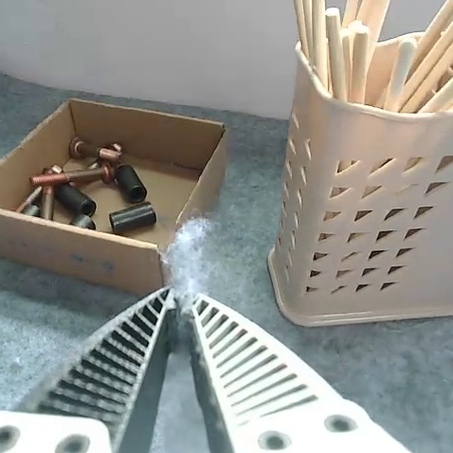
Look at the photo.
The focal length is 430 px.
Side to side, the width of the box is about 0.16 m.
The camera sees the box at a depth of 0.29 m.
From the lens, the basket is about 0.22 m away.
